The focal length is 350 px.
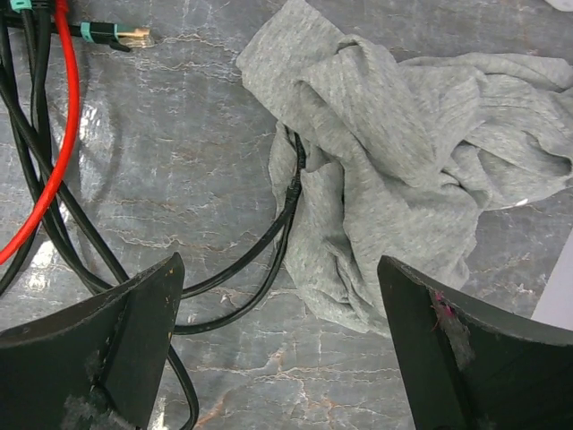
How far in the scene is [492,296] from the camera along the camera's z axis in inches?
13.34

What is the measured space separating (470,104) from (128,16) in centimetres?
24.8

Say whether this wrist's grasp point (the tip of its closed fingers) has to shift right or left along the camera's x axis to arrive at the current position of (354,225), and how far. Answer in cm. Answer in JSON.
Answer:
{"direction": "right", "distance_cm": 4.5}

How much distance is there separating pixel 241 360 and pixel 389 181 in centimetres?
20.1

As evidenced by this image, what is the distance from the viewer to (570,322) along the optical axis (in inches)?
13.98

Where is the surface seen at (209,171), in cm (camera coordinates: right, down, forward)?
(-5.8, -3.4, 26.8)

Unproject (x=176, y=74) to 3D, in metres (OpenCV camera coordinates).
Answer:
(-0.078, -0.102, 0.251)

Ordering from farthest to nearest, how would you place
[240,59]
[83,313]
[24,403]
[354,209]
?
[240,59]
[354,209]
[83,313]
[24,403]

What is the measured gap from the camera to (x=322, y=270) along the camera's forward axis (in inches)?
9.69

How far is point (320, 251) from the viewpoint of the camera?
0.242 m

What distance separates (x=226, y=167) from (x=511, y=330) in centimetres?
22.7

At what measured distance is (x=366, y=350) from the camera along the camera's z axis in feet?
1.069

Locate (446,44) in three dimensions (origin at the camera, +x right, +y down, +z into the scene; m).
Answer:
(0.132, -0.140, 0.282)

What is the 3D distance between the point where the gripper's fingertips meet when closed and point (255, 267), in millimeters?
144

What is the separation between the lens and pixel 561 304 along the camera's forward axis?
1.168ft

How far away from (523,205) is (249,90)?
272 millimetres

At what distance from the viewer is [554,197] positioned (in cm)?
33.0

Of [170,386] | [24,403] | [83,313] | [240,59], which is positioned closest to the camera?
[24,403]

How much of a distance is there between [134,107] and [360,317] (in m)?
0.231

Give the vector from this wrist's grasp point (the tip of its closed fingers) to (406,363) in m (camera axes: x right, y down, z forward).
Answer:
(0.043, 0.029, -0.031)

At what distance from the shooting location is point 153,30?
0.798 ft

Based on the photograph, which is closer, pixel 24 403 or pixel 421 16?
pixel 24 403

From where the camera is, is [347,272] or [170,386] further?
[170,386]

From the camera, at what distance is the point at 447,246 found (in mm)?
241

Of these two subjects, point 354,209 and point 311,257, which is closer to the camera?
point 354,209

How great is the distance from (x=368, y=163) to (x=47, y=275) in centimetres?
24.7

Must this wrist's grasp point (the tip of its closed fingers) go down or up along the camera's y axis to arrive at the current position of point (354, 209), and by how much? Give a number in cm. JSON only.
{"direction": "up", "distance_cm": 2.5}
